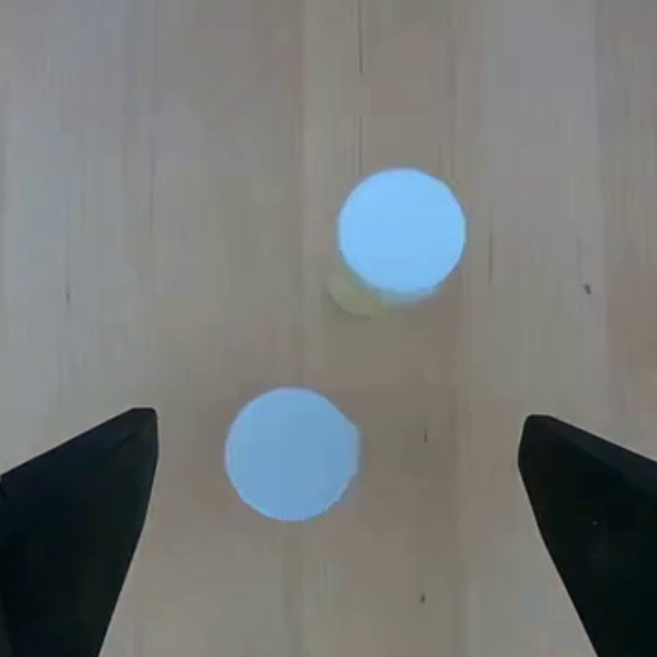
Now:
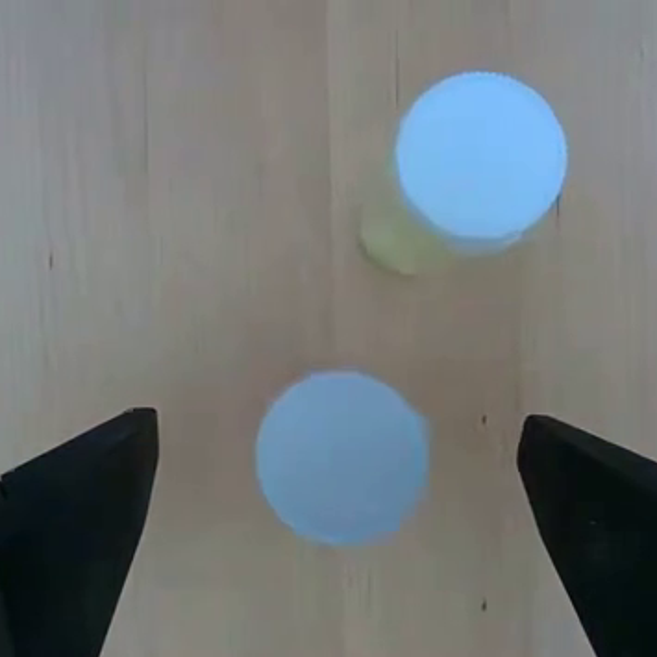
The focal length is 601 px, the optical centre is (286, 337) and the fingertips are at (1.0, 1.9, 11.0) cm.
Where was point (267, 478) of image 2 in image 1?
[235, 472]
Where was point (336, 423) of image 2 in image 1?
[287, 426]
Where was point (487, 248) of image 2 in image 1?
[402, 300]
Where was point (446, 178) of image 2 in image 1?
[375, 247]
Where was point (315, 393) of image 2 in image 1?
[271, 405]
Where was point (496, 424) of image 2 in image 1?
[436, 438]
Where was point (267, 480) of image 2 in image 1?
[235, 474]
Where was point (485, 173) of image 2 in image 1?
[404, 244]
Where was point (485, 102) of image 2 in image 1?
[403, 193]
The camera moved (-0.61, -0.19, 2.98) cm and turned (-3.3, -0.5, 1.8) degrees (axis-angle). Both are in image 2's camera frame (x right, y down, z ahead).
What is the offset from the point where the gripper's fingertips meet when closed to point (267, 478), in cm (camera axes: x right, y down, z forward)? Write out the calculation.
Same point in image 1: (235, 472)
Lens distortion: small
Corrected for the turn = (235, 472) rotated by (3.3, 0.5, -1.8) degrees = (244, 437)
Disparity in y = 437 - 478 = -41 px
Pixels from centre = 437 - 337 = 100 px
Depth = (focal length · move down - pixels from centre · move ahead) / disparity = (601 · (-0.19) - 100 · 2.98) / (-41) = (-114.19 - 298) / (-41) = -412.19 / (-41) = 10.1 cm
Right of the camera = (x - centre x) · depth / focal length = (267 - 286) · 10.1 / 601 = -0.3 cm
Down from the camera = (y - centre y) · depth / focal length = (478 - 337) · 10.1 / 601 = 2.4 cm
Offset = (right, down, depth) - fingertips = (-0.3, 2.4, 10.1) - (1.0, 1.9, 11.0) = (-1.3, 0.5, -0.9) cm
Would the fingertips close on that exact spot? yes
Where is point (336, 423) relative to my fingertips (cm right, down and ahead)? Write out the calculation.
Same point in image 1: (287, 426)
Lens distortion: small
Corrected for the turn = (287, 426) rotated by (3.3, 0.5, -1.8) degrees = (294, 391)
Disparity in x = 294 - 336 = -42 px
Pixels from centre = 294 - 286 = 8 px
Depth = (focal length · move right - pixels from centre · move ahead) / disparity = (601 · (-0.61) - 8 · 2.98) / (-42) = (-366.61 - 23.84) / (-42) = -390.45 / (-42) = 9.3 cm
Right of the camera = (x - centre x) · depth / focal length = (336 - 286) · 9.3 / 601 = 0.8 cm
Down from the camera = (y - centre y) · depth / focal length = (423 - 337) · 9.3 / 601 = 1.3 cm
Offset = (right, down, depth) - fingertips = (0.8, 1.3, 9.3) - (1.0, 1.9, 11.0) = (-0.2, -0.6, -1.7) cm
Would the fingertips close on that exact spot? maybe
